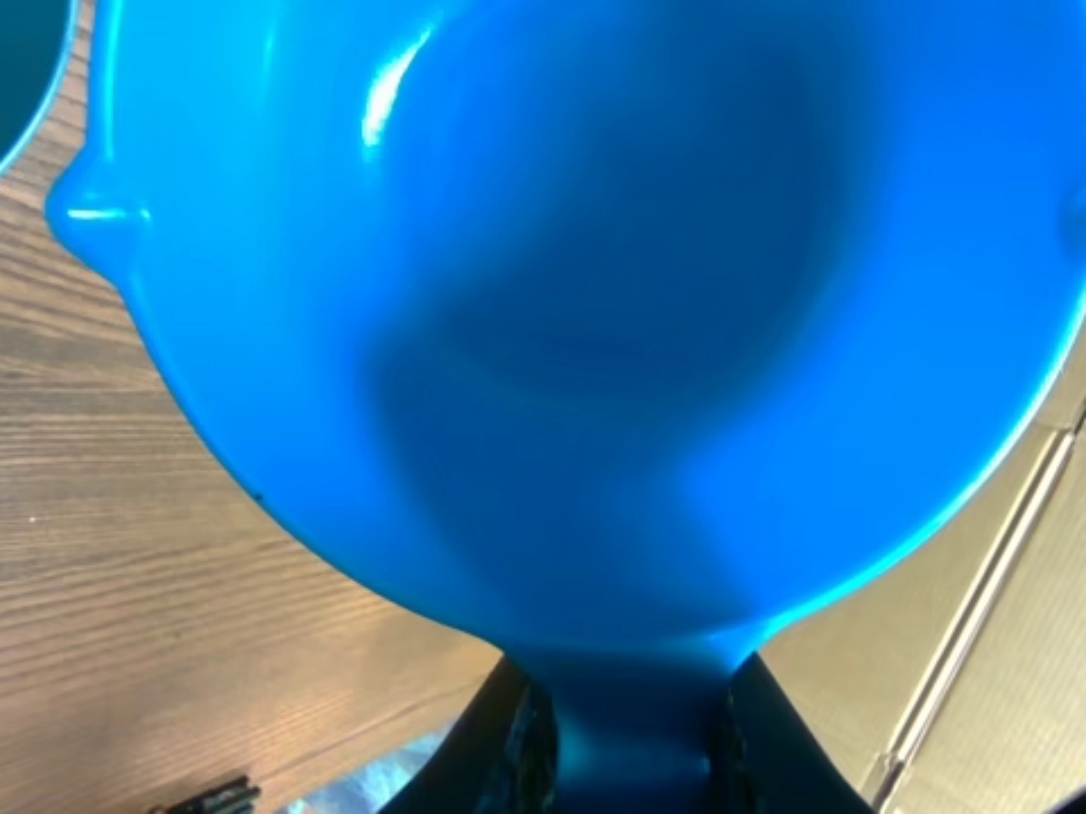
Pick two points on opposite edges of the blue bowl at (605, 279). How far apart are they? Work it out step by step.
Physical size ≈ 9.0 cm
Edges: (141, 333), (1073, 333)
Size in the image = 1073 − 141 = 932 px
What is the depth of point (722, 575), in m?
0.083
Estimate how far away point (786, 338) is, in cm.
9.8
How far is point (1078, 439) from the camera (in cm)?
73.7
